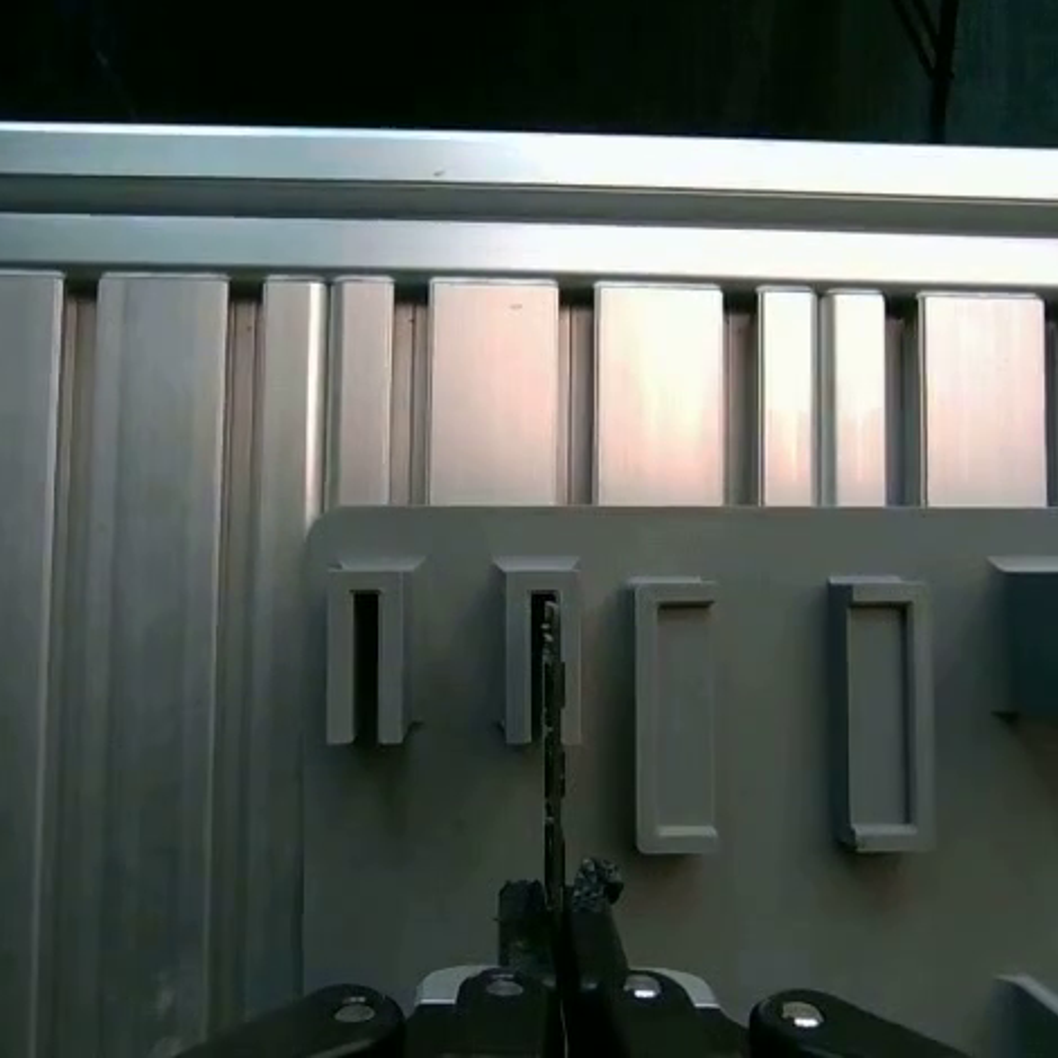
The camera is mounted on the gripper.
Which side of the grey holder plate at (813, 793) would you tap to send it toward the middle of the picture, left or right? right
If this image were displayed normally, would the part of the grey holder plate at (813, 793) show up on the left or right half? right
